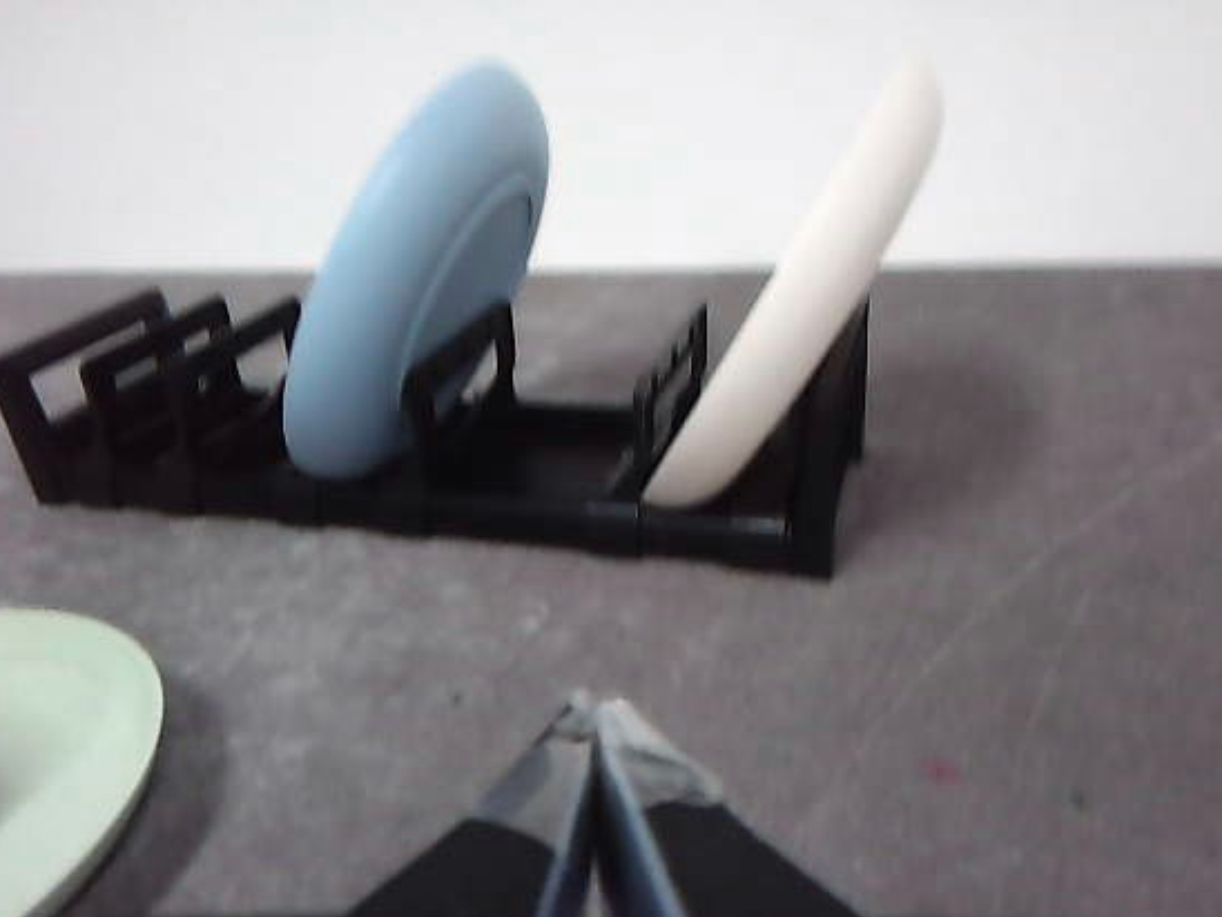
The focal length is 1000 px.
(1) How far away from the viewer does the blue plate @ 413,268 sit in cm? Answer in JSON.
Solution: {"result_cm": 36.7}
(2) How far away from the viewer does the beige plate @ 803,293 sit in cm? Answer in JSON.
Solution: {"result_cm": 31.8}
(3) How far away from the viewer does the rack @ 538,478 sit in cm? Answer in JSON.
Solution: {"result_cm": 48.4}
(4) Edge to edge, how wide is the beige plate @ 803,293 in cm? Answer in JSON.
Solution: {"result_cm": 3.0}
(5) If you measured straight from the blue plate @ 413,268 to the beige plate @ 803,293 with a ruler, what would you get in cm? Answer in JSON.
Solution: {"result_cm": 14.2}
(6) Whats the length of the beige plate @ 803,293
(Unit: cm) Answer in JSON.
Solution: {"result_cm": 16.5}
